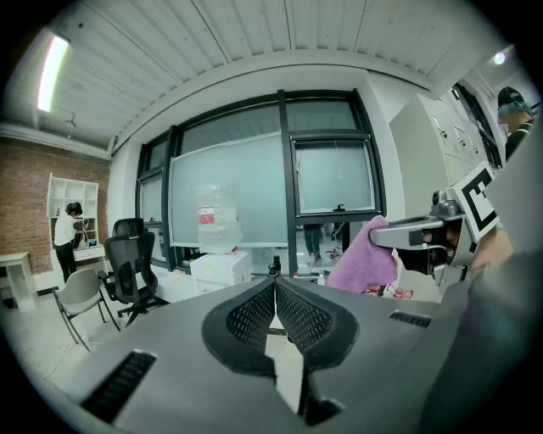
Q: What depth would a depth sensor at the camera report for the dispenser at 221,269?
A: 25.2 inches.
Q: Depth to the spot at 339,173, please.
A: 44.7 inches or so.
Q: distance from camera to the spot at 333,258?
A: 48.8 inches, roughly.
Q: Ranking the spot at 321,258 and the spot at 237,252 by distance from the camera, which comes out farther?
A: I think the spot at 321,258.
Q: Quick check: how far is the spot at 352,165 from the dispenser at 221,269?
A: Somewhere around 55.6 inches.
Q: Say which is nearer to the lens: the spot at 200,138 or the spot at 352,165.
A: The spot at 352,165 is closer.
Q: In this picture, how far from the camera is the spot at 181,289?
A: I'd estimate 43.8 inches.
